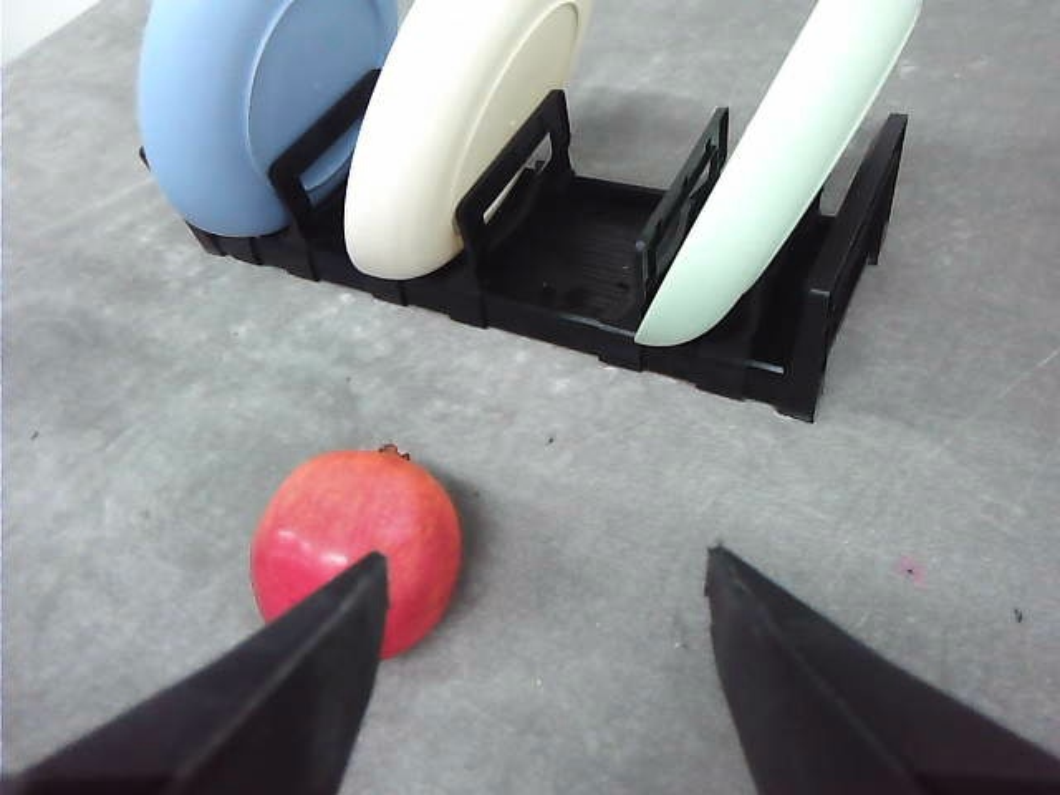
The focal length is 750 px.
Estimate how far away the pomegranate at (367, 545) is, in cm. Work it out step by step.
Actual size ≈ 7.3 cm
Endpoints: (265, 512), (456, 574)
Apparent size = √((456 − 265)² + (574 − 512)²) = 201 px
Depth = focal length × actual size ÷ apparent size = 750 × 7.3 ÷ 201 = 27.2 cm
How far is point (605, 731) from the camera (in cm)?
27.1
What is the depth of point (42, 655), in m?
0.334
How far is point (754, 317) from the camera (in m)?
0.310
